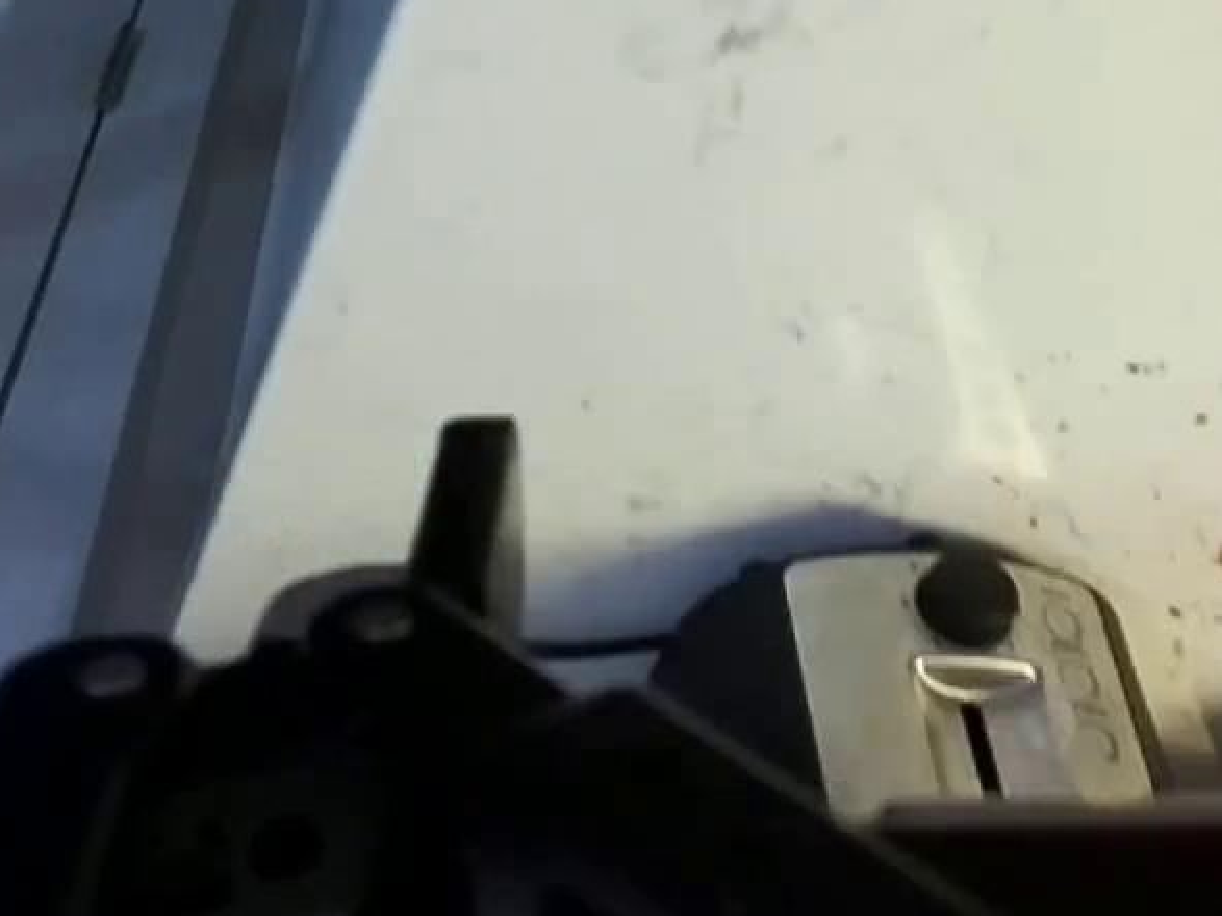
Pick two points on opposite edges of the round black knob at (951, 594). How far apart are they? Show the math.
Physical span ≈ 2.9 cm
Endpoints: (916, 583), (1015, 616)
Apparent span = √((1015 - 916)² + (616 - 583)²) = 104 px
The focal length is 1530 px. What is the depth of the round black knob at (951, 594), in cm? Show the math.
Distance = focal length × physical span / apparent span = 1530 × 2.9 / 104 = 42.7 cm
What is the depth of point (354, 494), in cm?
45.1
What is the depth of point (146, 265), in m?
0.946
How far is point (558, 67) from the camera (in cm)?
35.8
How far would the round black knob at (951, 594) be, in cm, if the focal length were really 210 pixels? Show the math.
Distance = focal length × physical span / apparent span = 210 × 2.9 / 104 = 5.9 cm
